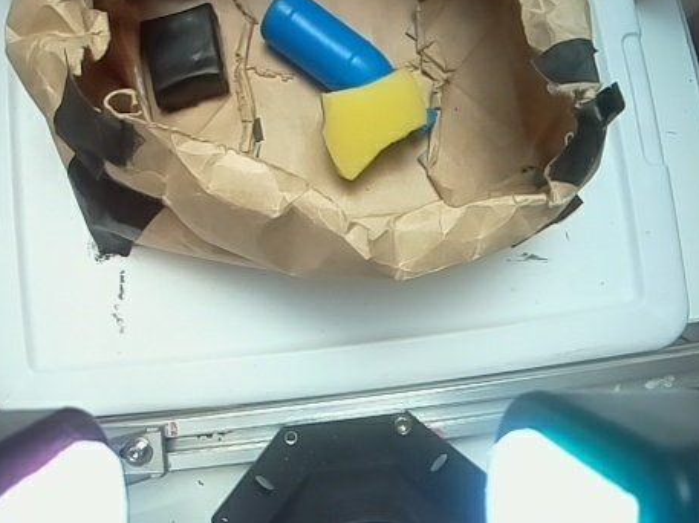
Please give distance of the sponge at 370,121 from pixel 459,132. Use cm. Best guess: 5.4 cm.
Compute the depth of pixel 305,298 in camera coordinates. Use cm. Pixel 305,298 sits about 26.7 cm away.
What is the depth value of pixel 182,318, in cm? The depth is 26.0 cm.
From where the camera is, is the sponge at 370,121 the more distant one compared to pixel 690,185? nope
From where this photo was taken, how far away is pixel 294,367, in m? About 0.264 m from the camera.
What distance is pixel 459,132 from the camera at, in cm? It's about 26.8 cm away.
